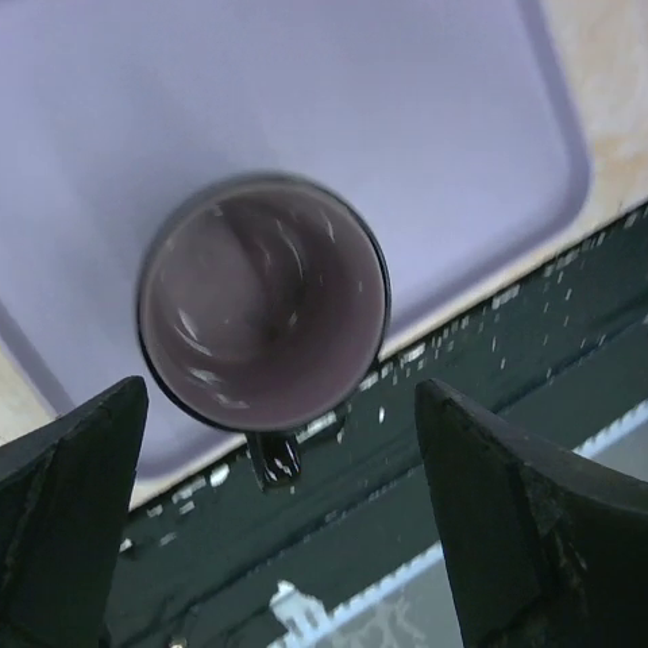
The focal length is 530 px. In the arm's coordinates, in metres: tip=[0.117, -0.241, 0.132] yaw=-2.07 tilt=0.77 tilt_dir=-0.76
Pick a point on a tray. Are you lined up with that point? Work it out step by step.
Tray: pixel (111, 110)
Going straight down, the gripper lands at: (228, 335)
Offset right in the picture: about -0.050 m
Offset up in the picture: about 0.102 m
Picture right, in the arm's axes = (cos(yaw), sin(yaw)) = (cos(-2.07), sin(-2.07)) = (-0.479, -0.878)
Picture up, in the arm's axes = (-sin(yaw), cos(yaw)) = (0.878, -0.479)
Move = offset right * picture right + offset up * picture up = -0.050 * (-0.479, -0.878) + 0.102 * (0.878, -0.479) = (0.114, -0.005) m
Goal = tip + move = (0.117, -0.241) + (0.114, -0.005) = (0.231, -0.246) m
Length of the move = sqrt(0.114^2 + (-0.005)^2) = 0.114 m
Lined up (within 0.02 m)? 0.114 >= 0.02, so no
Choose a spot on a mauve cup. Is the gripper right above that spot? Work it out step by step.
Mauve cup: pixel (261, 301)
Going straight down, the gripper lands at: (228, 335)
Offset right in the picture: about 0.016 m
Offset up in the picture: about 0.017 m
Picture right, in the arm's axes = (cos(yaw), sin(yaw)) = (cos(-2.07), sin(-2.07)) = (-0.479, -0.878)
Picture up, in the arm's axes = (-sin(yaw), cos(yaw)) = (0.878, -0.479)
Move = offset right * picture right + offset up * picture up = 0.016 * (-0.479, -0.878) + 0.017 * (0.878, -0.479) = (0.007, -0.022) m
Goal = tip + move = (0.117, -0.241) + (0.007, -0.022) = (0.124, -0.263) m
Length of the move = sqrt(0.007^2 + (-0.022)^2) = 0.023 m
Lined up (within 0.02 m)? 0.023 >= 0.02, so no
